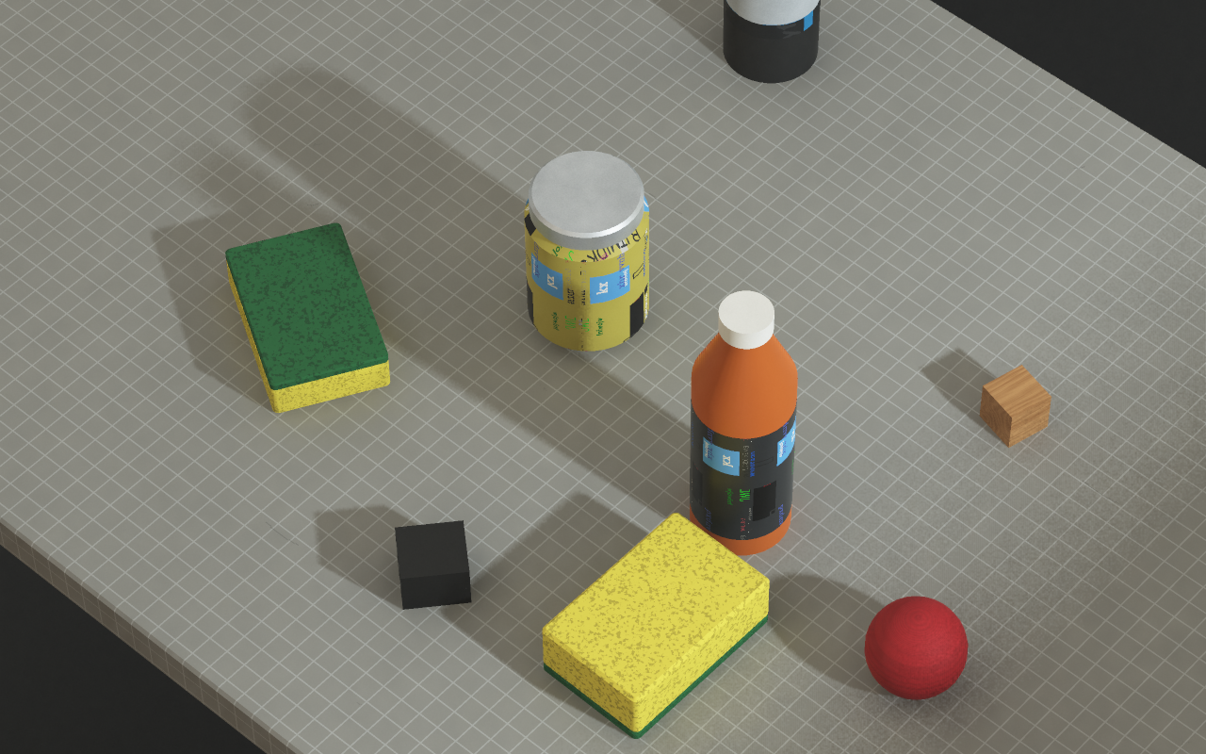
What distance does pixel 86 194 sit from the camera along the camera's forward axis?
2.420 m

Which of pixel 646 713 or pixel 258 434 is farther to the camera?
pixel 258 434

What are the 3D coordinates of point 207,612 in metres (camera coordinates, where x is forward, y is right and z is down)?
(2.225, -0.222, 0.132)

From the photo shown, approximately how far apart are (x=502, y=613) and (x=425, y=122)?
37.5cm

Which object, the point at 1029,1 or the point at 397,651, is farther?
the point at 1029,1

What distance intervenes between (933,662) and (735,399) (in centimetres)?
17.9

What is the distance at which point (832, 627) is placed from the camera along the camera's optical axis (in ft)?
7.265

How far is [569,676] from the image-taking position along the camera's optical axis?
217.8 cm

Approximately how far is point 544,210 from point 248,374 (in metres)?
0.209

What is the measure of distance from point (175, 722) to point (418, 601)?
31.95 inches

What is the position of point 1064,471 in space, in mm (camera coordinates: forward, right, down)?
(2281, 266, 55)

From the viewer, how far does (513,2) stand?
2518mm

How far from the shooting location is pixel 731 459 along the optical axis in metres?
2.177

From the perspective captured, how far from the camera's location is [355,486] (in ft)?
7.477

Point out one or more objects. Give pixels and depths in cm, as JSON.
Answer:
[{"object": "bottle", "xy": [743, 429], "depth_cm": 215.4}, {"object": "block", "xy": [1015, 406], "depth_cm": 227.5}]

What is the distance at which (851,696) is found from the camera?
2.185 metres

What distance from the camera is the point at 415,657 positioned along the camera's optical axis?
7.232ft

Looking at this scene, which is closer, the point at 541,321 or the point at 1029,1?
the point at 541,321
